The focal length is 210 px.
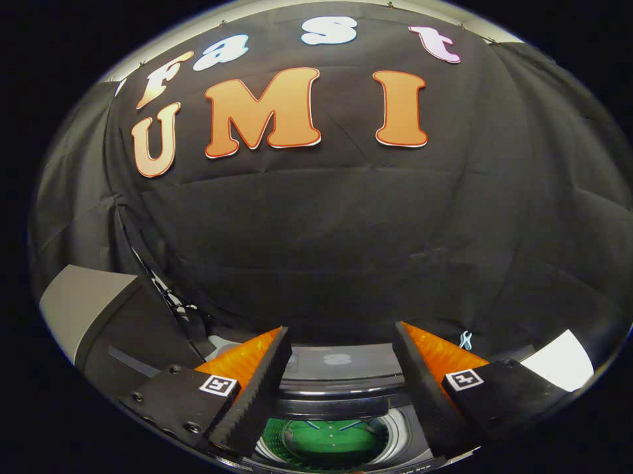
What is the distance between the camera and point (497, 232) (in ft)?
2.00

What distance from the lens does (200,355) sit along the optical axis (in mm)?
903

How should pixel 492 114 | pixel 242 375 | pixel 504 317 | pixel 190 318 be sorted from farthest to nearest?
pixel 190 318 > pixel 504 317 > pixel 492 114 > pixel 242 375

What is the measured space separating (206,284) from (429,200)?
1.03 meters

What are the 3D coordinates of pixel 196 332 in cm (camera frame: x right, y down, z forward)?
(-78.6, 67.9, 105.8)

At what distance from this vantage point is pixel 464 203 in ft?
1.95

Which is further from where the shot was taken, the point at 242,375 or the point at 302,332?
the point at 302,332

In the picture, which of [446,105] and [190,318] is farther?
[190,318]

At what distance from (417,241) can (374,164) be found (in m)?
0.34

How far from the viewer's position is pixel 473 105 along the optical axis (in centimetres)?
43.2

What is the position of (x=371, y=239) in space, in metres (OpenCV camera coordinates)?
(0.183, 0.011, 0.695)

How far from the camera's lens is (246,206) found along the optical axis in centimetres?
68.9

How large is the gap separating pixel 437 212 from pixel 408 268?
10.33 inches

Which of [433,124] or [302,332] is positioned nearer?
[433,124]

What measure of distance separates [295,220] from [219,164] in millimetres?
348

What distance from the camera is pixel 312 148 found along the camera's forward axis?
1.921ft

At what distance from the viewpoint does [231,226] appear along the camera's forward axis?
73.2 cm

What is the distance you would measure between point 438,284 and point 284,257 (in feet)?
2.07

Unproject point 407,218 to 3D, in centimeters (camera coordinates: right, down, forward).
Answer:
(29.6, -7.2, 64.6)

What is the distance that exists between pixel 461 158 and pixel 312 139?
48.5cm

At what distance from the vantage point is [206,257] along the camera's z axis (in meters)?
0.82

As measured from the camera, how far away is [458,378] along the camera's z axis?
55 mm

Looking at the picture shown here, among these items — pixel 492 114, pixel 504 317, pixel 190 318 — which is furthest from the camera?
pixel 190 318
